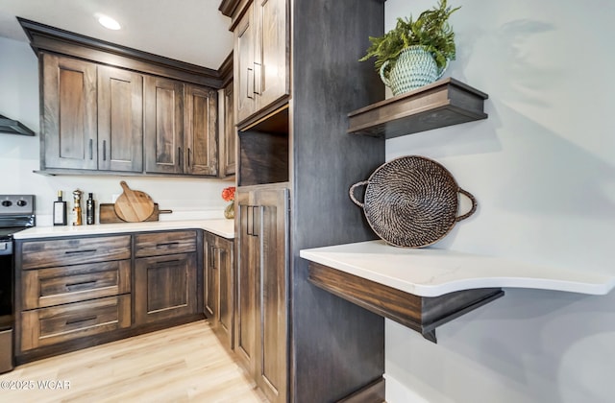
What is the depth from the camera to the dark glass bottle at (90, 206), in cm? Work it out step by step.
Edge pixels: (90, 192), (90, 224)
Physical size across the line of sight ≈ 29.6 cm
Size in the image = 224 - 192 = 32 px
Focal length ≈ 260 px
Distance = focal length × physical size / size in the image = 260 × 29.6 / 32 = 240.5 cm
